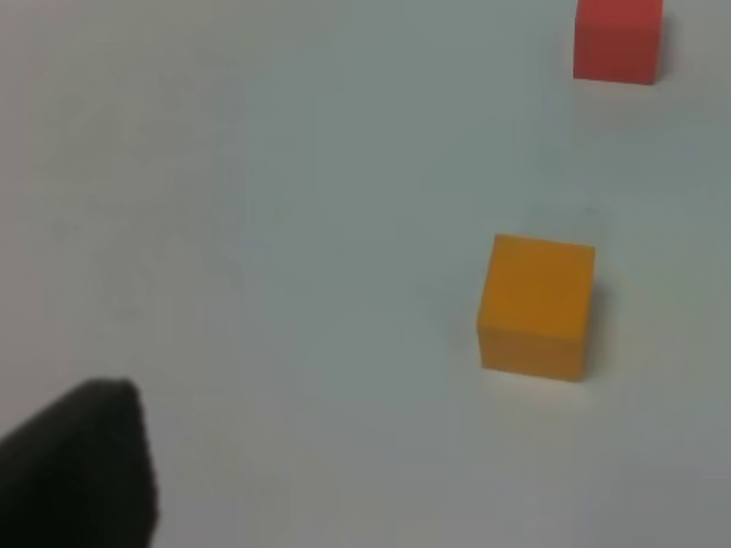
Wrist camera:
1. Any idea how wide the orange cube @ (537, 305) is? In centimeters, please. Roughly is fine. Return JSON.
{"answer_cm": 4}
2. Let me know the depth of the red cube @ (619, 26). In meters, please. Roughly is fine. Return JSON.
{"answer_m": 0.45}
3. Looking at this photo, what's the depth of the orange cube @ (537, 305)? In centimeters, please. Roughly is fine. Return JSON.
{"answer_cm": 36}
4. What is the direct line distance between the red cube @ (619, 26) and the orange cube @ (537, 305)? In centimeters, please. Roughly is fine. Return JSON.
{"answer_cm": 15}
